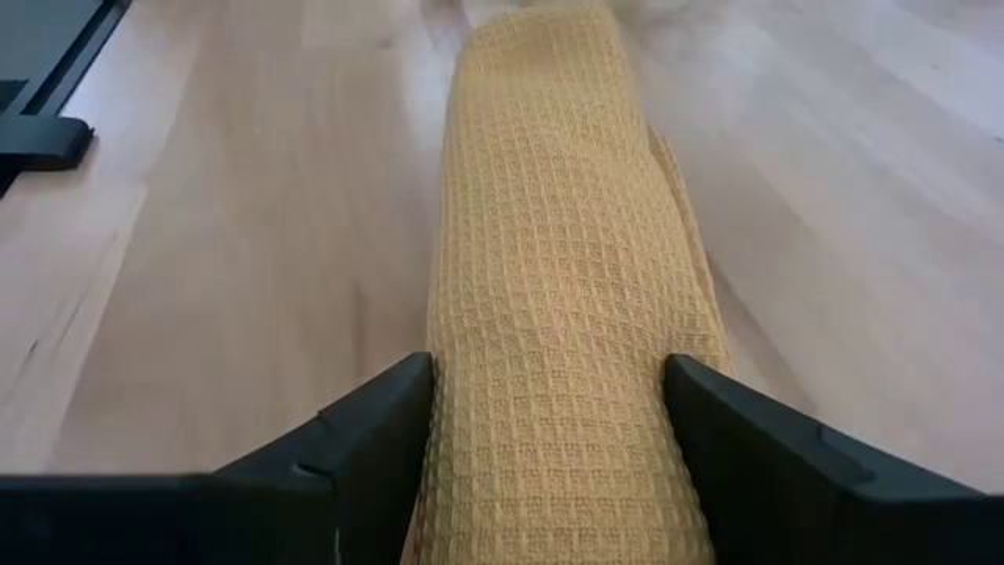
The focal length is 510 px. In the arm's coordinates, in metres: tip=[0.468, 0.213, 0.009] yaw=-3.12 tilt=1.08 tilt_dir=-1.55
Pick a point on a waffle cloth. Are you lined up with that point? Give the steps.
Waffle cloth: at (573, 297)
Where the gripper would land, going straight down: (552, 371)
Offset right in the picture ≈ 0.004 m
Offset up in the picture ≈ 0.011 m
Picture right, in the arm's axes = (cos(yaw), sin(yaw)) = (cos(-3.12), sin(-3.12)) = (-1.000, -0.022)
Picture up, in the arm's axes = (-sin(yaw), cos(yaw)) = (0.022, -1.000)
Move = offset right × picture right + offset up × picture up = 0.004 × (-1.000, -0.022) + 0.011 × (0.022, -1.000) = (-0.004, -0.011) m
New position = tip + move = (0.468, 0.213) + (-0.004, -0.011) = (0.464, 0.202) m
Distance to move = √((-0.004)² + (-0.011)²) = 0.012 m
Lined up (within 0.02 m)? 0.012 < 0.02, so yes
